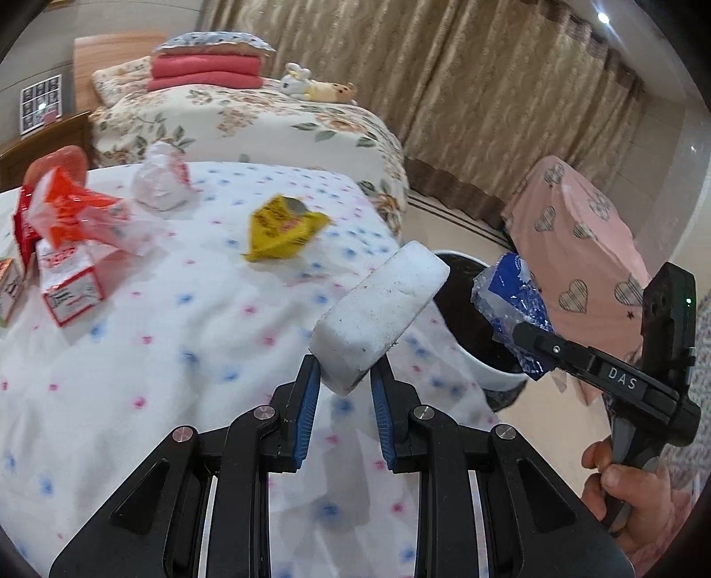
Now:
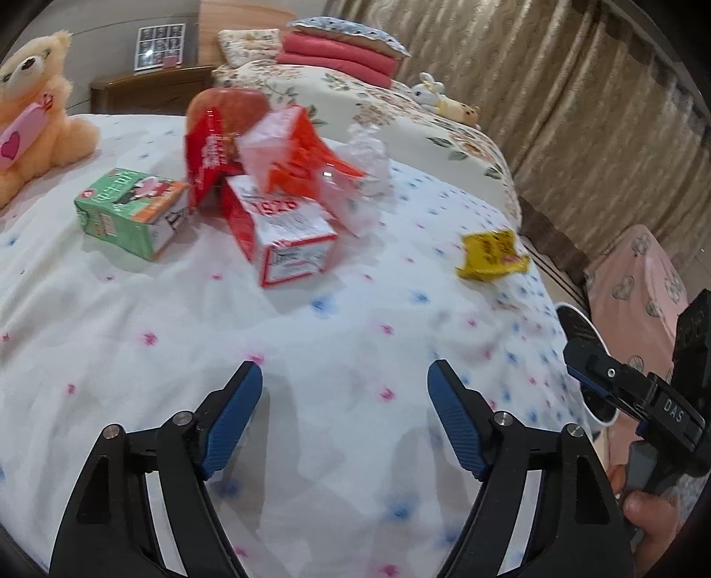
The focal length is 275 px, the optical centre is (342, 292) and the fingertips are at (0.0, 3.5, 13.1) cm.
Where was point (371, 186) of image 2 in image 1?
[163, 201]
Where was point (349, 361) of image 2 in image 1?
[111, 376]
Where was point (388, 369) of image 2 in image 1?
[142, 377]
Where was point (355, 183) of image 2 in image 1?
[110, 212]
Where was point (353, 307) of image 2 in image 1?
[118, 326]
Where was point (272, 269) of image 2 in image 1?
[56, 311]
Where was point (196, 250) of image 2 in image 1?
[26, 310]
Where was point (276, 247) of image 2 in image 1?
[49, 293]
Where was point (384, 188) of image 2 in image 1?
[185, 196]
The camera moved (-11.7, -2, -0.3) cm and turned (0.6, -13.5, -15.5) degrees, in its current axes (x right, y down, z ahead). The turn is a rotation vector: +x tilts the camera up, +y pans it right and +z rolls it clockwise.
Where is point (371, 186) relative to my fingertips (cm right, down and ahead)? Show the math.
Match in image 1: (163, 201)
Lens distortion: too large to triangulate
Depth ~ 25.5 cm
Right of the camera ~ 2.8 cm
Down from the camera ~ -10.4 cm
Offset = (right, down, depth) - fingertips = (2.8, -10.4, 25.5) - (0.0, 3.5, 13.1) = (2.8, -13.9, 12.4) cm
If I closed now, would that point be between the fingertips? no
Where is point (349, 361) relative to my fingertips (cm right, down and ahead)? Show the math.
Match in image 1: (111, 376)
Lens distortion: too large to triangulate
Depth ~ 14.3 cm
Right of the camera = (x - centre x) * depth / focal length = (349 - 342) * 14.3 / 275 = 0.4 cm
Down from the camera = (y - centre y) * depth / focal length = (361 - 292) * 14.3 / 275 = 3.6 cm
Offset = (right, down, depth) - fingertips = (0.4, 3.6, 14.3) - (0.0, 3.5, 13.1) = (0.4, 0.1, 1.2) cm
If I closed now, would that point be between the fingertips? maybe
